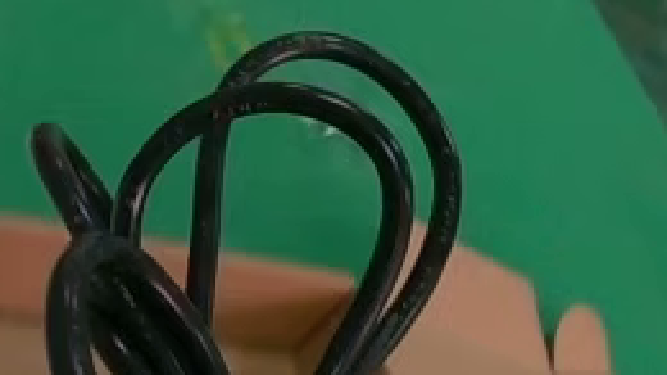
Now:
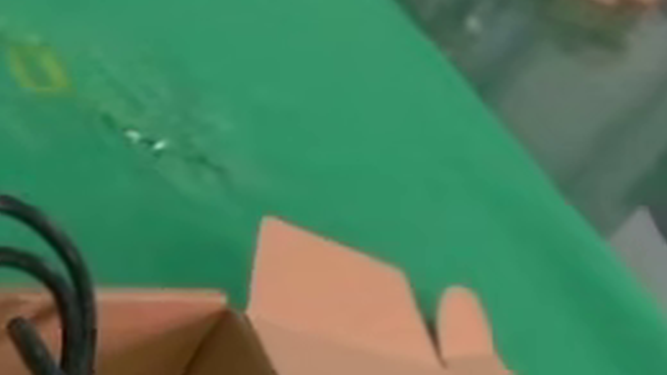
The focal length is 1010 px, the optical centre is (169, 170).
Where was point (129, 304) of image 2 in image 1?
[270, 272]
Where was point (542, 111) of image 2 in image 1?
out of view
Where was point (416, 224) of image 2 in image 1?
[563, 241]
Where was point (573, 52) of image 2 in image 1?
out of view
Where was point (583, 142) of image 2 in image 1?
out of view
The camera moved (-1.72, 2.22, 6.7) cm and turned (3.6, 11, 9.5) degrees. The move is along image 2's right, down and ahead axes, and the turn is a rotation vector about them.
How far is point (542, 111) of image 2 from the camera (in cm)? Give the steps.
Match in image 1: out of view, so can't triangulate
Estimated depth ≈ 331.1 cm
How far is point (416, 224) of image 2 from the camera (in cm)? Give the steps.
Match in image 1: (563, 241)
Lens distortion: small
Without the rotation = (563, 241) rotated by (-3.6, -11, -9.5) degrees = (366, 252)
Disparity in x = 366 - 416 = -50 px
Pixels from centre = 366 - 169 = 197 px
Depth = (focal length · move right - pixels from centre · move ahead) / disparity = (1010 · (-1.72) - 197 · 6.7) / (-50) = (-1737.2 - 1319.9) / (-50) = -3057.1 / (-50) = 61.1 cm
